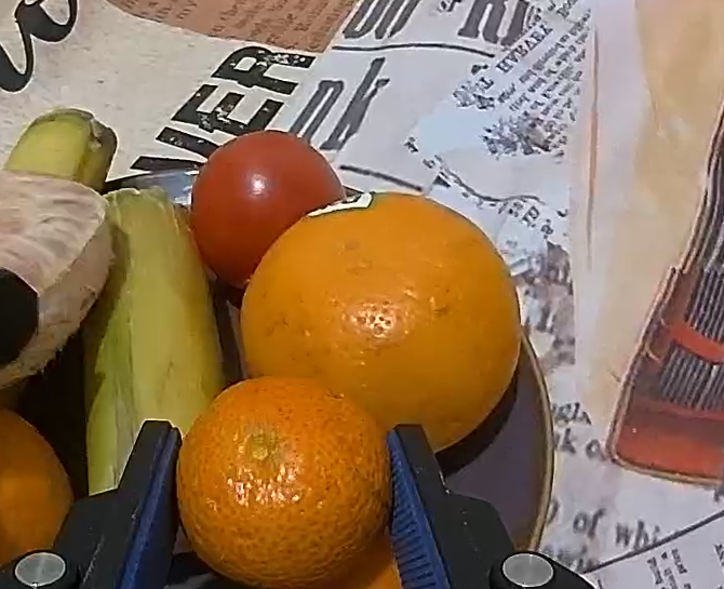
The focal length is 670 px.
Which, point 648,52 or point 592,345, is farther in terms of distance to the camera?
point 648,52

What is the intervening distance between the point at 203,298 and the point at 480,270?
0.072 metres

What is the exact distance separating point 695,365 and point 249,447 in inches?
5.48

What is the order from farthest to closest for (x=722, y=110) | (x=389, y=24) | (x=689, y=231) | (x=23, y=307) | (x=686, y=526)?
(x=389, y=24) > (x=722, y=110) > (x=689, y=231) > (x=686, y=526) > (x=23, y=307)

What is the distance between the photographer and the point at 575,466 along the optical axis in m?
0.161

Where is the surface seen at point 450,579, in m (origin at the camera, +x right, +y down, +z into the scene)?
(0.012, 0.036, 0.080)

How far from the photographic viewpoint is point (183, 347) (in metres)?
0.150

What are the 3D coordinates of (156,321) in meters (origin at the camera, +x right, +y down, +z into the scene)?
(-0.049, 0.007, 0.153)

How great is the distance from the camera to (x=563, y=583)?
0.253 ft

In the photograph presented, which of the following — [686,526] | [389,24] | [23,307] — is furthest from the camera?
[389,24]

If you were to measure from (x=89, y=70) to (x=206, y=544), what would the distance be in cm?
26.3

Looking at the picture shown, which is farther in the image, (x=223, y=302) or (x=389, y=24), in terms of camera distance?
(x=389, y=24)

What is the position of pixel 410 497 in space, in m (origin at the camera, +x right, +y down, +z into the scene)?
(0.008, 0.031, 0.098)

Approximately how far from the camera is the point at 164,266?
168 mm

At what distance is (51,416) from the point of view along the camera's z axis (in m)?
0.141

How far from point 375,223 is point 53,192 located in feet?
0.263

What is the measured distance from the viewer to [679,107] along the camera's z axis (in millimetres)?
233

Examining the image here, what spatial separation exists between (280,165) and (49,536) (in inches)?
4.53

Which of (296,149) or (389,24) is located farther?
(389,24)

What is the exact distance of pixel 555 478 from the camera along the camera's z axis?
0.523 feet

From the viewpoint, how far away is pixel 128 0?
1.039 ft

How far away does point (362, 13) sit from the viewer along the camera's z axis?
302 millimetres

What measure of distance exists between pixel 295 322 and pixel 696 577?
11.6 cm
